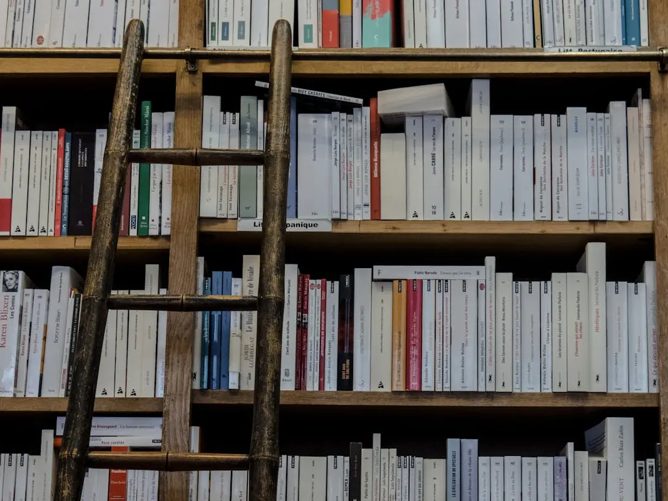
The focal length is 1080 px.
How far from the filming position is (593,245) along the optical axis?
224 centimetres

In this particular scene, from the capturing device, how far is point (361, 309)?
224 cm

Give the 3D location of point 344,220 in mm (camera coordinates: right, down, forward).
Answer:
(21, -63, 2254)

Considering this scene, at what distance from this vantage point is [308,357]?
221 cm

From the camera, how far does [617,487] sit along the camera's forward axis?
2116mm

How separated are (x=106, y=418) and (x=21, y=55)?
79 centimetres

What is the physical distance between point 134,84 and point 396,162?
0.57 m

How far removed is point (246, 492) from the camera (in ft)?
7.05

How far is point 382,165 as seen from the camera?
7.51 feet

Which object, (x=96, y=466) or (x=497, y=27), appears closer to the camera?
(x=96, y=466)

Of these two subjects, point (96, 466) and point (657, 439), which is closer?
point (96, 466)

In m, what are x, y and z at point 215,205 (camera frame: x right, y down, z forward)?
(-0.25, -0.09, 2.26)

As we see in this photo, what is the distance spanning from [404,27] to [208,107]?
0.46 metres

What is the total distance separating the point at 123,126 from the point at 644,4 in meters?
1.16

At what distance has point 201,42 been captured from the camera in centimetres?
233

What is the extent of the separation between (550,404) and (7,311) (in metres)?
1.13

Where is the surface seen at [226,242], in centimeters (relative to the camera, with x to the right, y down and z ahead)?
(-23, -2, 235)

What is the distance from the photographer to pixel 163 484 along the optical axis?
2109mm

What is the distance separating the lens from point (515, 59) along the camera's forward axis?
2.25 meters

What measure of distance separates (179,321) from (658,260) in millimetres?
981

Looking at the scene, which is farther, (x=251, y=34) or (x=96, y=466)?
(x=251, y=34)
